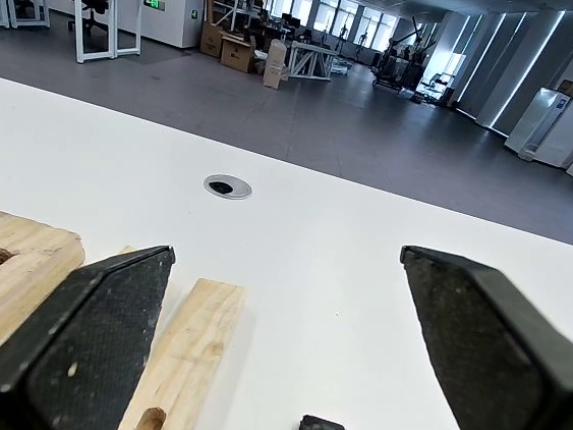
Distance from camera: which is greater, the point at (359, 415) or the point at (124, 265)?
point at (359, 415)

Distance from camera: which is greater, the point at (502, 300) or the point at (152, 236)?
point at (152, 236)

Distance from camera: which is greater, the point at (334, 381) or the point at (116, 116)?
point at (116, 116)

